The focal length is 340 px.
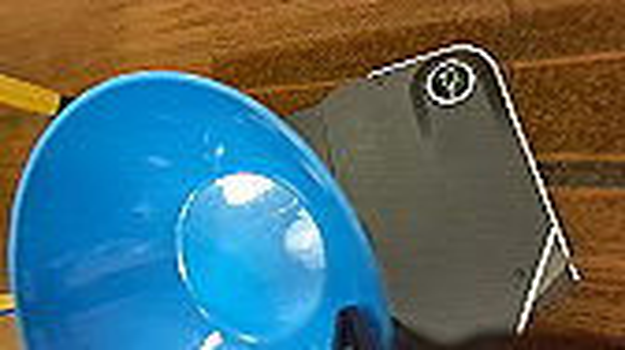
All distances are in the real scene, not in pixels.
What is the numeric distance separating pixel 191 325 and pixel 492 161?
35.9 cm

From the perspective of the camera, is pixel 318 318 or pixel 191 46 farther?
pixel 191 46

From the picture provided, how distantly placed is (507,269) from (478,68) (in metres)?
0.244

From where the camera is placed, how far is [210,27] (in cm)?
96.5

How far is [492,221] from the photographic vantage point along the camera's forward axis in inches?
14.86

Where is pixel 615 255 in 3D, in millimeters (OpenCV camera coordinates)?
(511, 135, 564)

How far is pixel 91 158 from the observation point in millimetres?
154

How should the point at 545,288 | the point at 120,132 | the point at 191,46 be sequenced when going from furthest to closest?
the point at 191,46 → the point at 545,288 → the point at 120,132

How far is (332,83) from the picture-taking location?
2.581 ft

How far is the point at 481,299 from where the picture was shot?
365mm

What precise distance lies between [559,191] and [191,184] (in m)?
0.652

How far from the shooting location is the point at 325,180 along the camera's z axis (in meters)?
0.113

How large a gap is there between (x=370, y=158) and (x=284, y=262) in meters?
0.309

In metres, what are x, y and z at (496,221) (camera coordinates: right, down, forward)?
(0.207, 0.052, 0.376)

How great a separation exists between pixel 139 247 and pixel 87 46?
4.503 feet

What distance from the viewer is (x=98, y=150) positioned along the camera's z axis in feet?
0.502

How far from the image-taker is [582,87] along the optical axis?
0.597m

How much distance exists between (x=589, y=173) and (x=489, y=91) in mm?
332

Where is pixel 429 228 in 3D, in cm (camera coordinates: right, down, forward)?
(14.1, 6.5, 40.2)

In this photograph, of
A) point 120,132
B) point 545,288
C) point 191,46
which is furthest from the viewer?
point 191,46

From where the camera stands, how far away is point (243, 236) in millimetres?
175

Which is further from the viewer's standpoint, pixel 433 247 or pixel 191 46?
pixel 191 46
